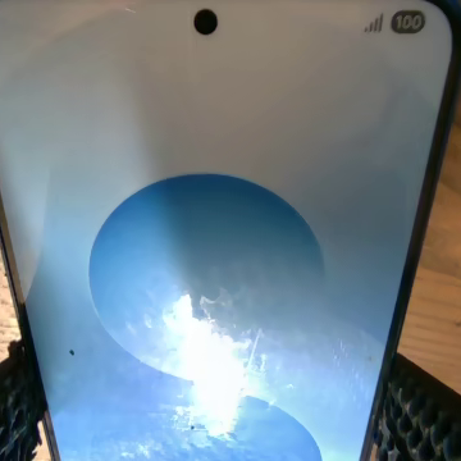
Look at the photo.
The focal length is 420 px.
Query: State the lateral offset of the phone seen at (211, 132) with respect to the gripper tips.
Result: The lateral move that lines the hand up with the phone is 0.1 centimeters to the right.
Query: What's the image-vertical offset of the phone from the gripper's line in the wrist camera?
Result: Aligning the fingers with the phone, as seen in the wrist camera, takes a vertical move of 5.7 centimeters up.
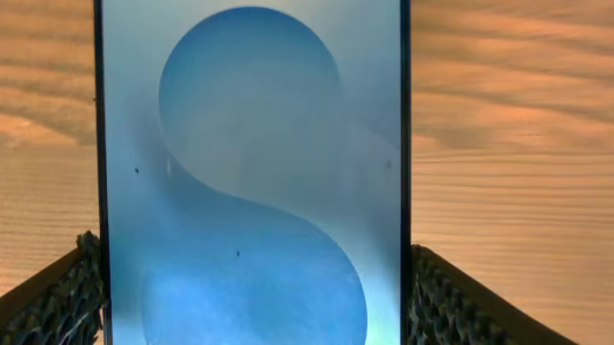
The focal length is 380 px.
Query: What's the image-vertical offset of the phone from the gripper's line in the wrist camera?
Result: Aligning the fingers with the phone, as seen in the wrist camera, takes a vertical move of 6.0 centimeters up.
